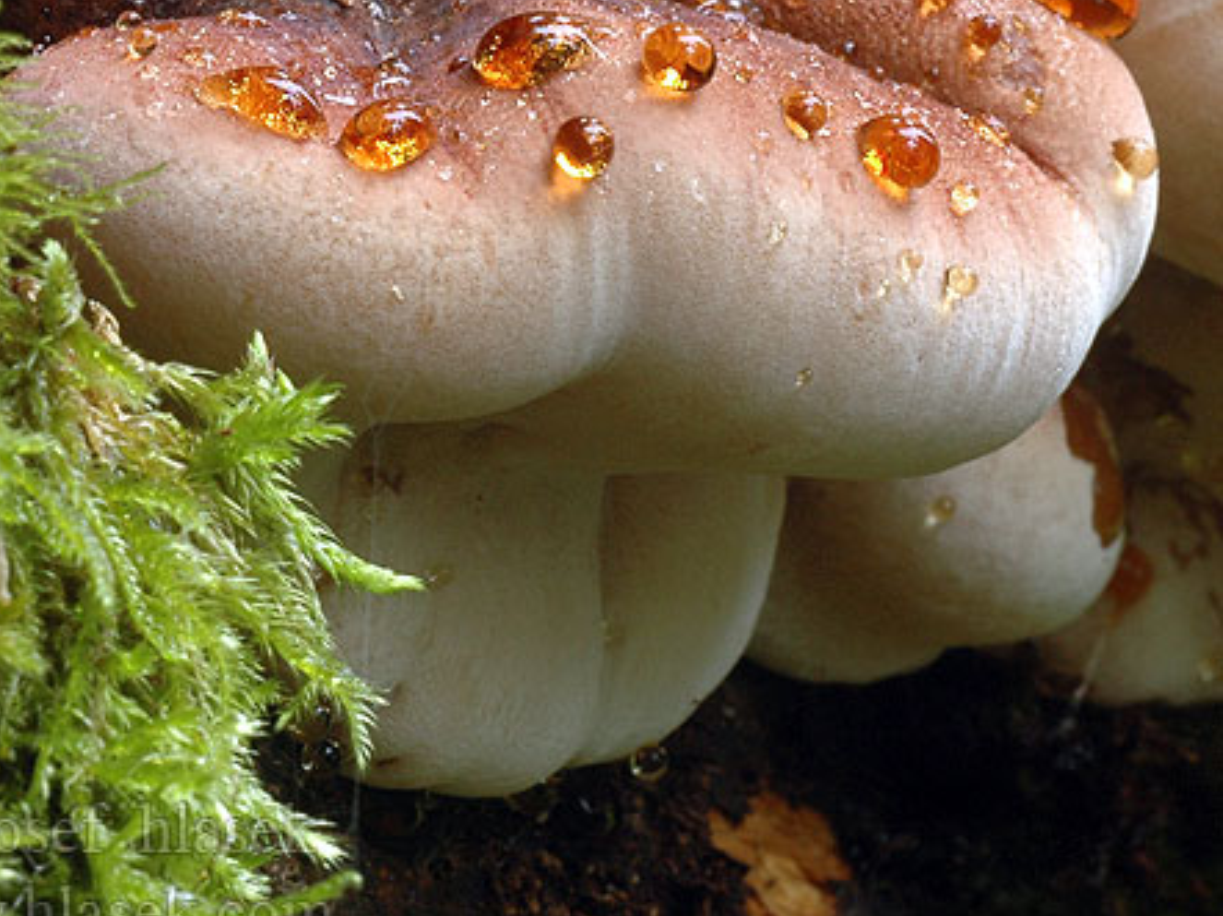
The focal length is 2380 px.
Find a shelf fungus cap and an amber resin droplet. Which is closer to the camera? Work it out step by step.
Shelf fungus cap: pixel (612, 272), depth ≈ 13.9 cm
Amber resin droplet: pixel (1097, 458), depth ≈ 20.0 cm
Compare the depths: 13.9 < 20.0
Answer: shelf fungus cap
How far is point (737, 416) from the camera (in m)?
0.14
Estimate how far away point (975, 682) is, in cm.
23.1
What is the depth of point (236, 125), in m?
0.13
